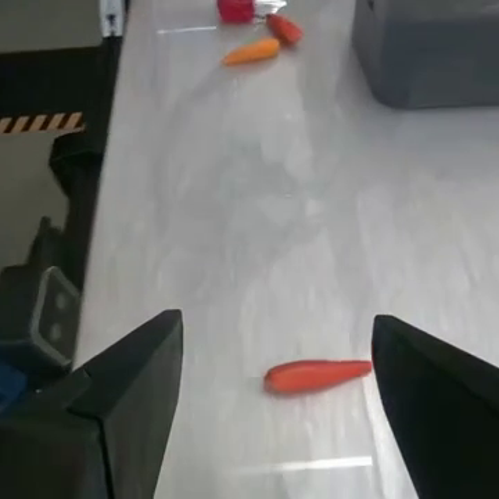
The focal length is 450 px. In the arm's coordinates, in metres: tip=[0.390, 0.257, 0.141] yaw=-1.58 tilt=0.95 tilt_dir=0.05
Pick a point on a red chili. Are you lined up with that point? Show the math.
Red chili: at (318, 374)
Spot straight below the gripper: (286, 445)
Gap right in the picture: about 0.019 m
Gap up in the picture: about 0.033 m
Picture right, in the arm's axes = (cos(yaw), sin(yaw)) = (cos(-1.58), sin(-1.58)) = (-0.009, -1.000)
Picture up, in the arm's axes = (-sin(yaw), cos(yaw)) = (1.000, -0.009)
Move = gap right * picture right + gap up * picture up = 0.019 * (-0.009, -1.000) + 0.033 * (1.000, -0.009) = (0.033, -0.019) m
New position = tip + move = (0.390, 0.257) + (0.033, -0.019) = (0.423, 0.238) m
Length of the move = sqrt(0.033^2 + (-0.019)^2) = 0.038 m
Lined up (within 0.02 m)? 0.038 >= 0.02, so no
